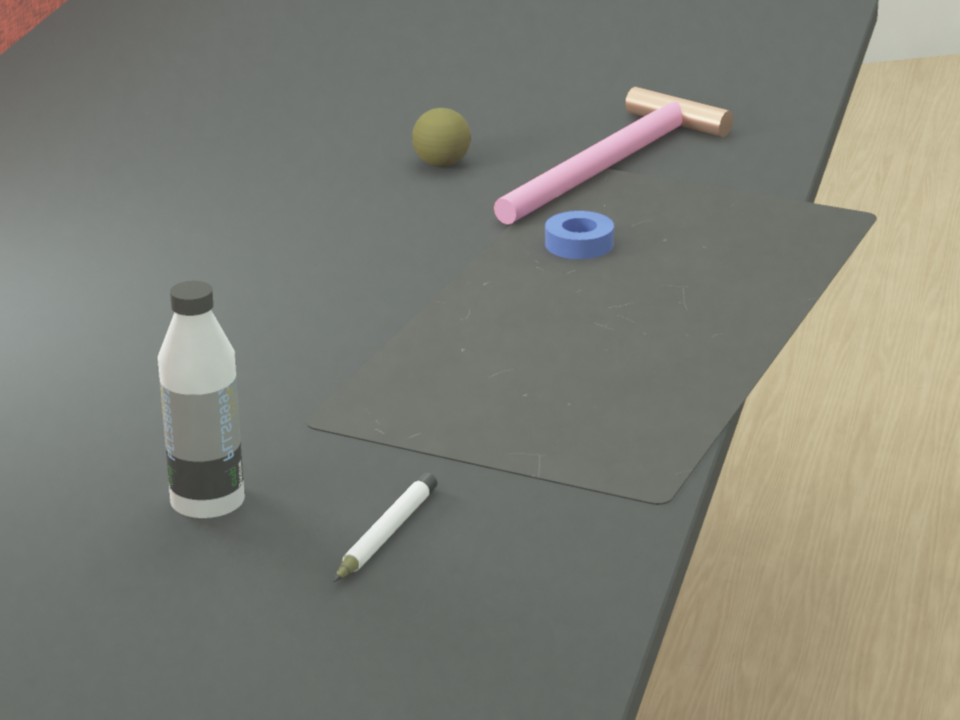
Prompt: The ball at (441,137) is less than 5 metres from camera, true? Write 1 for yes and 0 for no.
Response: 1

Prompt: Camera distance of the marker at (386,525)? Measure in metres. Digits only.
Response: 1.71

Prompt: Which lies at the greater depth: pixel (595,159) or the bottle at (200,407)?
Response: pixel (595,159)

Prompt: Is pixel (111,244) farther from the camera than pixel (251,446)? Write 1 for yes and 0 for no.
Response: 1

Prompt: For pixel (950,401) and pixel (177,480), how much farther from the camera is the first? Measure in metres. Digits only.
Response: 1.67

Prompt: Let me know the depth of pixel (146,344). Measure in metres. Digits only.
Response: 1.99

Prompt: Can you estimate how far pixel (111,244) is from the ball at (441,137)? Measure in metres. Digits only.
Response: 0.33

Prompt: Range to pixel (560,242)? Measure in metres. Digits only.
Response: 2.11

